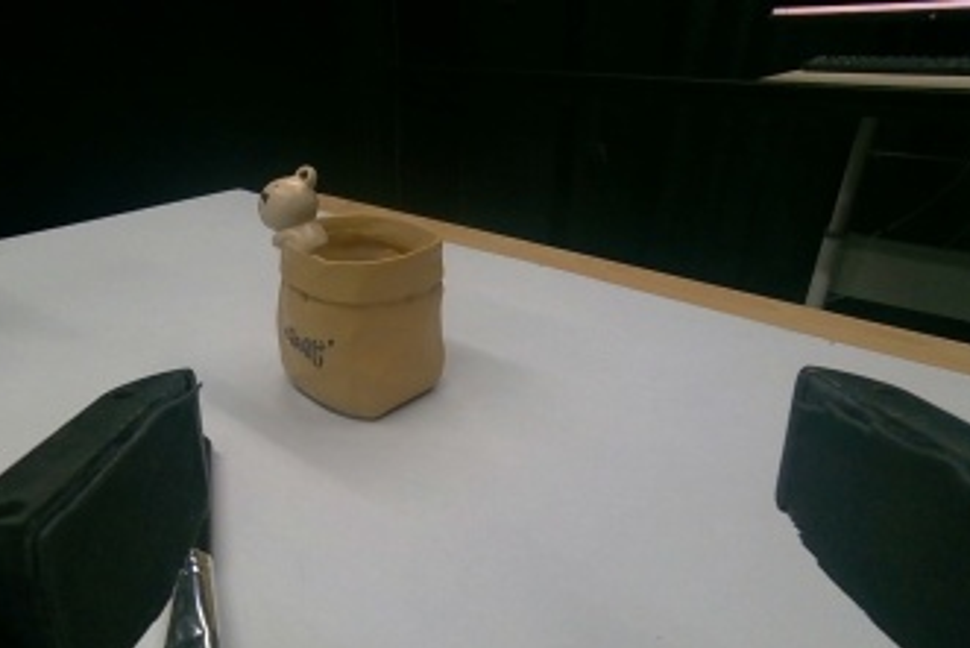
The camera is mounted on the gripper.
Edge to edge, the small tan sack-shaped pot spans 0.075 m.
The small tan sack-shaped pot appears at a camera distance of 0.265 m.
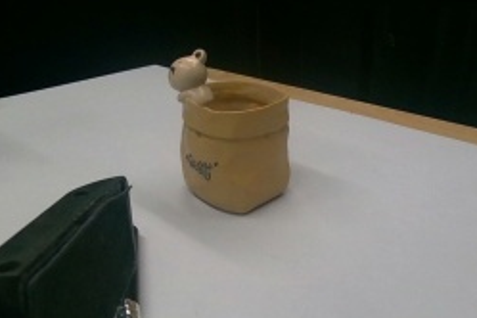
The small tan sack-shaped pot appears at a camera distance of 0.278 m.
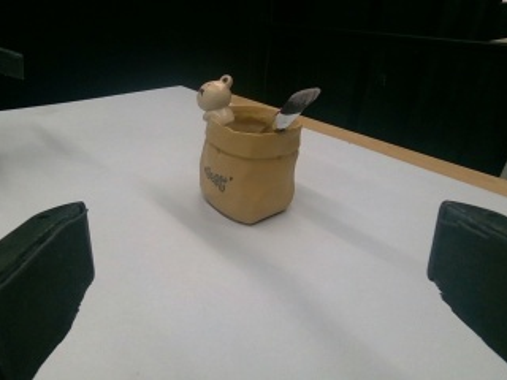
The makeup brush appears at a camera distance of 0.214 m.
